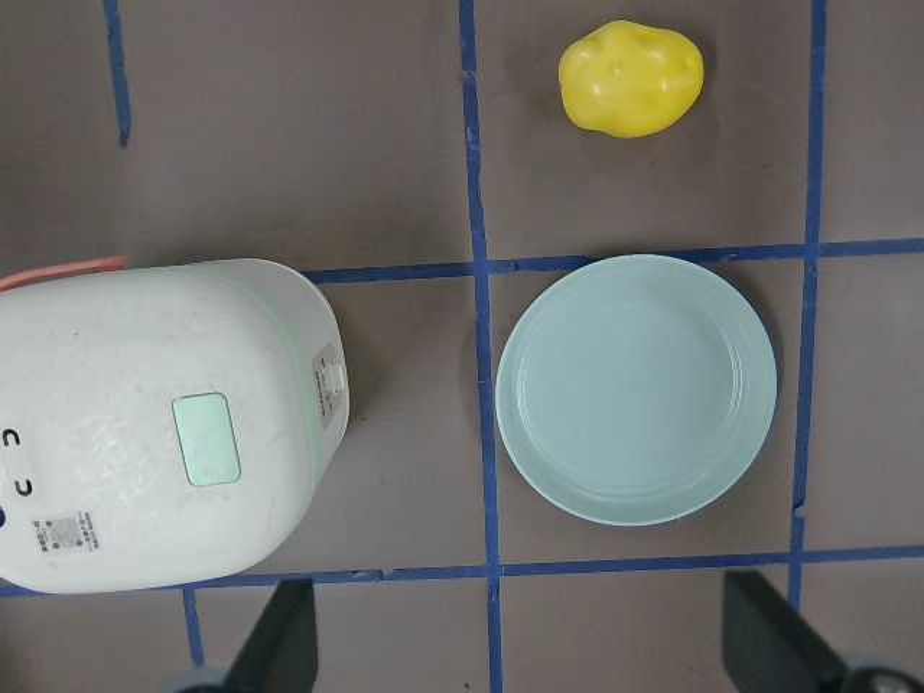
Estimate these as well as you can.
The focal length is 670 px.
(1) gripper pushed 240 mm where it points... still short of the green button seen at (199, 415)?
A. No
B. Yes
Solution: A
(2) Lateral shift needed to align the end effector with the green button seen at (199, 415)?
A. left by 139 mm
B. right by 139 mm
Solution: A
